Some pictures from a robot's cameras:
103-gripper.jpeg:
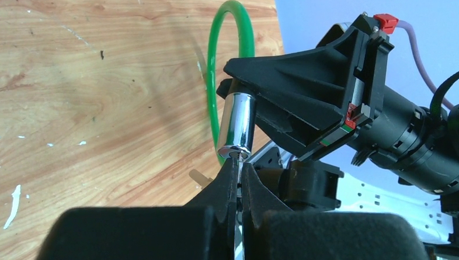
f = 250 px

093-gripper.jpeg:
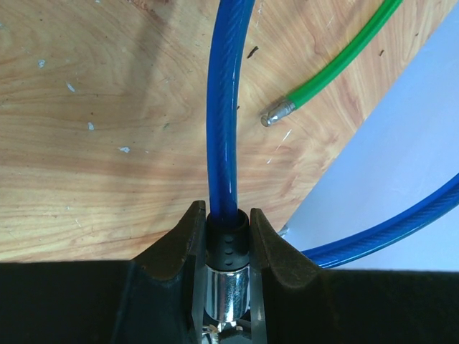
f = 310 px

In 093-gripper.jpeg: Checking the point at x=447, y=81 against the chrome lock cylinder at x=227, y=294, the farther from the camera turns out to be the point at x=447, y=81.
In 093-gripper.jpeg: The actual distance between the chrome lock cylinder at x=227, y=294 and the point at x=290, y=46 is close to 16.2 centimeters.
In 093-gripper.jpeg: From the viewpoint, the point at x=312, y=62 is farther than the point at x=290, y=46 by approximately 3.8 centimeters.
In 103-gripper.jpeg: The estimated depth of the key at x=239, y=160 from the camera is 14.2 centimeters.
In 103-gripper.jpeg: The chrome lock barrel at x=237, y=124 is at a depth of 15.1 centimeters.
